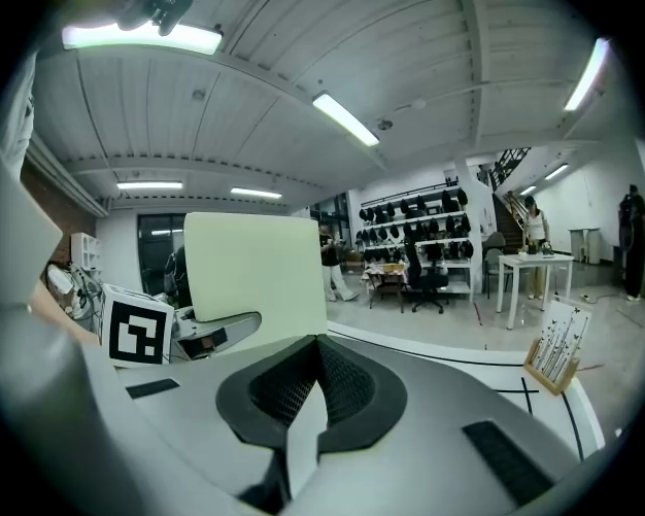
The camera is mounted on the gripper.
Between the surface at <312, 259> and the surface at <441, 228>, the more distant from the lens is the surface at <441, 228>.
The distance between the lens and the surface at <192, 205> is 3.5 m.
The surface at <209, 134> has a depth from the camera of 1.6 m.
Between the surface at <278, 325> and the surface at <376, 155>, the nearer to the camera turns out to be the surface at <278, 325>.
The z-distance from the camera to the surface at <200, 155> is 1.9 m.
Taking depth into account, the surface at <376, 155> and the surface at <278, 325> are 3.4 m apart.
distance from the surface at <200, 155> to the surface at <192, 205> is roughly 2.3 m
